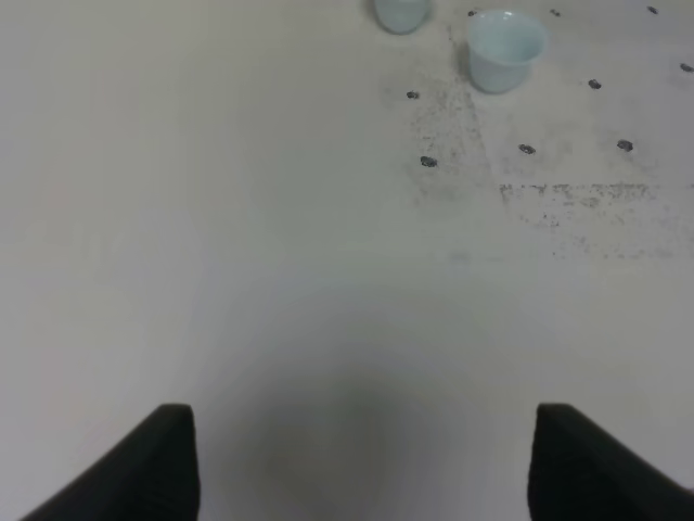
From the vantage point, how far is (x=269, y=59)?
1.586 ft

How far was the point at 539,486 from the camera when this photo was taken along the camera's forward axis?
0.100 meters

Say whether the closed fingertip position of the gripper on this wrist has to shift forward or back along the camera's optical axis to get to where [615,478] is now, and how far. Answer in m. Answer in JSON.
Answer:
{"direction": "back", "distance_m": 0.032}

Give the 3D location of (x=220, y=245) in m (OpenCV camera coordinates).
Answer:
(-0.079, -0.011, 0.392)

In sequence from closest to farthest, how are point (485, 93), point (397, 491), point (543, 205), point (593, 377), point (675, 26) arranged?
point (397, 491) < point (593, 377) < point (543, 205) < point (485, 93) < point (675, 26)

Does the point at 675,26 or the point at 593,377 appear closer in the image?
the point at 593,377

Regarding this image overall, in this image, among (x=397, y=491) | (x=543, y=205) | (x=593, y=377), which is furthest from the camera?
(x=543, y=205)

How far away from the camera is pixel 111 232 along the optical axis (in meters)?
0.391

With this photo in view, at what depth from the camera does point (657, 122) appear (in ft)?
1.566

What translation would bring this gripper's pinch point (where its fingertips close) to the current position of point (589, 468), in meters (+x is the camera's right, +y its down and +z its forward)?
(0.031, 0.000, -0.026)

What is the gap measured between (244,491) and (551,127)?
1.047ft

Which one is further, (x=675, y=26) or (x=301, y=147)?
(x=675, y=26)

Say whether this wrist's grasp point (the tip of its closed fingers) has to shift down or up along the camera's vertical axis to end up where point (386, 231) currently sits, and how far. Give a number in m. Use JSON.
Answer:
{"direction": "up", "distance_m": 0.050}

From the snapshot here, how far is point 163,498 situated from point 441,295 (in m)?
0.306

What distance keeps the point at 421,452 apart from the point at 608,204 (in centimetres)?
21.3

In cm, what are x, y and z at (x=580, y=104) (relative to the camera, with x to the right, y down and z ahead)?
(16.5, -11.6, 48.1)

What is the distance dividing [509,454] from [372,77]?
405mm

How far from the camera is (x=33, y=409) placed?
32.9 cm

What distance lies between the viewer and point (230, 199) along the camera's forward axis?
1.351ft

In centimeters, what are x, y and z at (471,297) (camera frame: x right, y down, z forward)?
(6.9, 1.9, 38.4)

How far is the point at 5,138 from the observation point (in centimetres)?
42.5

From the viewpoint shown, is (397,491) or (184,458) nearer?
(184,458)

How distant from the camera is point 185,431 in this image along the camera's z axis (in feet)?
0.347

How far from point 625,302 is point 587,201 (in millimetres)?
77

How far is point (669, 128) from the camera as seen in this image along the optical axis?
474 mm

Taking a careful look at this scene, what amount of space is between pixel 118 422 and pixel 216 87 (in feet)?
0.804

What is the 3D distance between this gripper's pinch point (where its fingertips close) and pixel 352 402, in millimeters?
222
